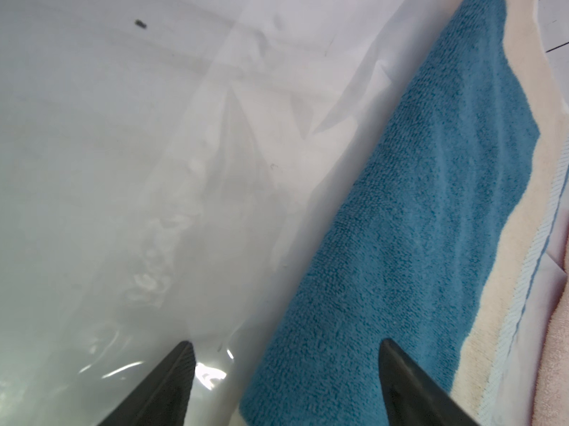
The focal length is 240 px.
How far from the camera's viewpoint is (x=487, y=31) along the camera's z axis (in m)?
0.156

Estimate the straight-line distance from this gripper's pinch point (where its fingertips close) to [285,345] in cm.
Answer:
1.4

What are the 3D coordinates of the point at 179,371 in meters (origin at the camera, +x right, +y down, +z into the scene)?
(-0.036, 0.051, 0.080)

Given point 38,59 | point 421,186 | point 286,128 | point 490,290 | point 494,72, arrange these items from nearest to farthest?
point 38,59
point 286,128
point 421,186
point 494,72
point 490,290

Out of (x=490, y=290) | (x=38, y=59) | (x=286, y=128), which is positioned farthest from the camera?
(x=490, y=290)

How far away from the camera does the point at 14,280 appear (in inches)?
2.67

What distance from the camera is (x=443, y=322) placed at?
15.2 cm

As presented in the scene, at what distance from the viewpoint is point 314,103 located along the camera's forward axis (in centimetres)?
11.8

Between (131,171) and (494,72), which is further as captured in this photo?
(494,72)

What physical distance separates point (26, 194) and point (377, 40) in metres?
0.169

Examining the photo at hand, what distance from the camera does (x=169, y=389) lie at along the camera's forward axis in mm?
73

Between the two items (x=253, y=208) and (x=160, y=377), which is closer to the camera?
(x=160, y=377)

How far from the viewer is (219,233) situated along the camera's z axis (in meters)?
0.098

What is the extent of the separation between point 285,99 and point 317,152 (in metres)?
0.028

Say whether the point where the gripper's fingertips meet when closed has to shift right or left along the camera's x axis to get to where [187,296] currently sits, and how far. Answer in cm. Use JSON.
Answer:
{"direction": "left", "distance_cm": 3.3}

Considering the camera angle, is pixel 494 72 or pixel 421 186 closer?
pixel 421 186

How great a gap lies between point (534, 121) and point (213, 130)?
0.861ft

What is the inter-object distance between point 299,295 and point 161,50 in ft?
0.357

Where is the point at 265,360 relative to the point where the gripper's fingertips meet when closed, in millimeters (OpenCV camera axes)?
(-4, 11, 10)

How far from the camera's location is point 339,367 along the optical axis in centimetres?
11.4

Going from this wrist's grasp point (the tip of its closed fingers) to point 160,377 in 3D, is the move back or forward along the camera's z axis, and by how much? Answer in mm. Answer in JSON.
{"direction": "back", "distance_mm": 24}

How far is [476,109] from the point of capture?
0.524ft

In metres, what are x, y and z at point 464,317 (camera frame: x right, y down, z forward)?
(0.118, 0.065, 0.164)

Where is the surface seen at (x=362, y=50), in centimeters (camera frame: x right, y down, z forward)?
(4.2, -8.2, 13.1)

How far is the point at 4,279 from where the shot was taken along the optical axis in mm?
67

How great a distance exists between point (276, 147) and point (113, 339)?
0.309 feet

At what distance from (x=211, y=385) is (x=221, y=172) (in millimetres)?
83
